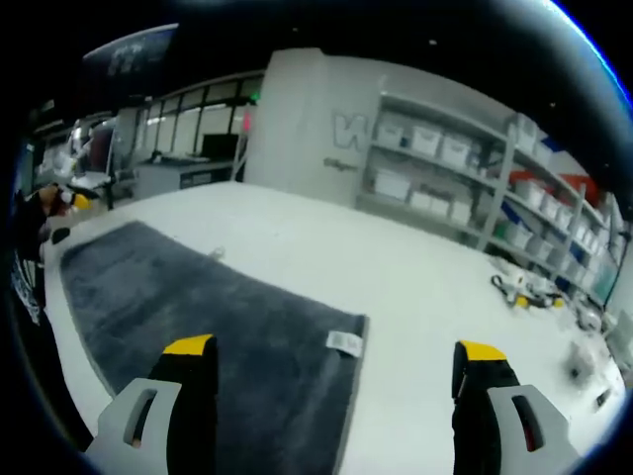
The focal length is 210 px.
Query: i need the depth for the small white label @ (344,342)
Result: 10.7in.
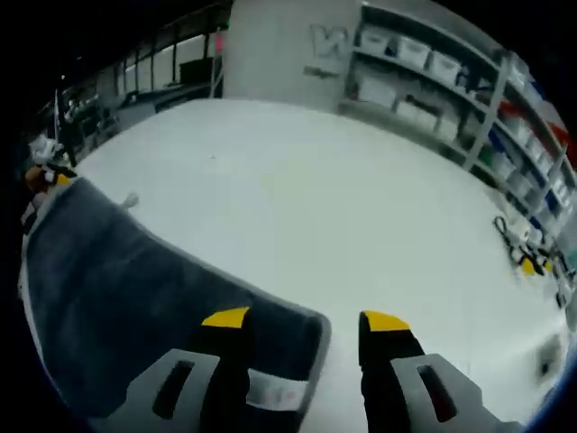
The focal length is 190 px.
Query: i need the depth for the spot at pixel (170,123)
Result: 19.6in.
